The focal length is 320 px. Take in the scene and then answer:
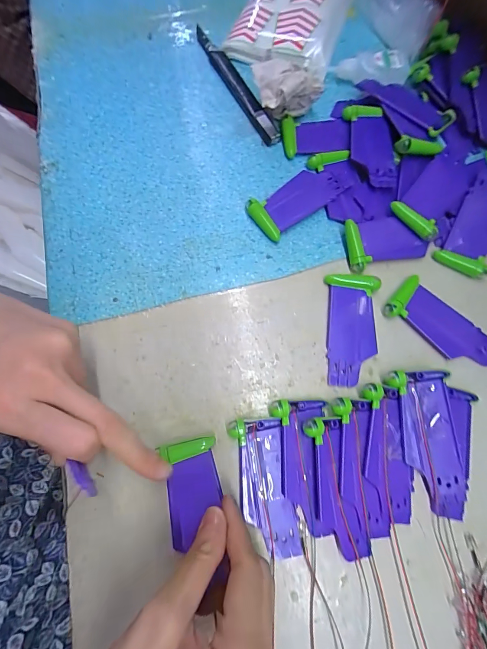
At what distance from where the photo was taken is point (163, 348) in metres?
0.251

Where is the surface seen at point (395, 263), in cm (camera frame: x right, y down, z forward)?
(13.0, -5.2, 27.4)

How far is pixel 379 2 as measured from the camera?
0.341 meters

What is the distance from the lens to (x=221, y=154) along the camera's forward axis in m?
0.299

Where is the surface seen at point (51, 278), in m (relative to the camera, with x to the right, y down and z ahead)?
(-0.157, -0.037, 0.262)

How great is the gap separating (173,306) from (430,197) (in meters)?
0.236

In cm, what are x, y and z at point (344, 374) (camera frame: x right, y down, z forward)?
(7.8, 3.9, 24.8)

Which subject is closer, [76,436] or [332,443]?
[76,436]

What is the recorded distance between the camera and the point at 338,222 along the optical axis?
11.16 inches

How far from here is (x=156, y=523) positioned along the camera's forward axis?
22.1 cm

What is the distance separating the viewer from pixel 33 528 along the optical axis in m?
0.293

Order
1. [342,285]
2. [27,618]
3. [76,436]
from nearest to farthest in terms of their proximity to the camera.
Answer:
[76,436] < [342,285] < [27,618]

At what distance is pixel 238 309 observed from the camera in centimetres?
26.2

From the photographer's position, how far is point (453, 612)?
0.208 meters

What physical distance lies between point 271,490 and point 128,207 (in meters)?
0.257

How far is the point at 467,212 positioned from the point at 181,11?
360 millimetres

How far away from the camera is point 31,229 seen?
575mm

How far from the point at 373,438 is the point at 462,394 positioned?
0.079 meters

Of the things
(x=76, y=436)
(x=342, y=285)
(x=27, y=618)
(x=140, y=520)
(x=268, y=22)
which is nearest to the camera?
(x=76, y=436)

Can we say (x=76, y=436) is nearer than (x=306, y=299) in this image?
Yes

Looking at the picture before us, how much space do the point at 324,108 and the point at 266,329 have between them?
0.235 meters

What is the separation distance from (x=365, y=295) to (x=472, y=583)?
0.675 ft

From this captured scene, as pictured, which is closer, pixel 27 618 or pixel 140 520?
pixel 140 520
